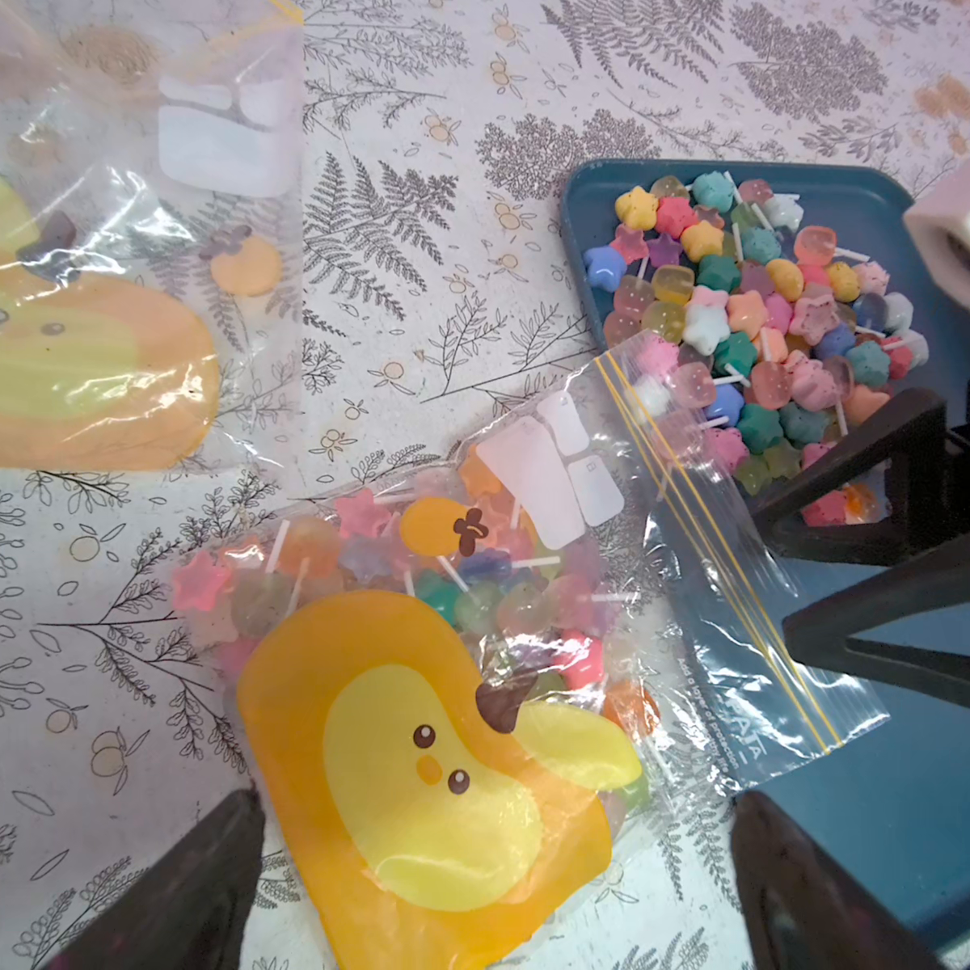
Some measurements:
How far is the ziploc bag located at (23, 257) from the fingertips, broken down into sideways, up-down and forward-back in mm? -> 190 to the left / 72 up / 170 forward
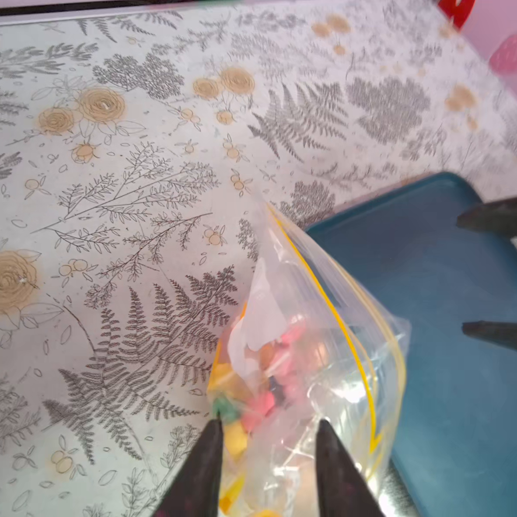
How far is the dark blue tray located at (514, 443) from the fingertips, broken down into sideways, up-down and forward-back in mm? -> 211 to the right / 157 down / 98 forward
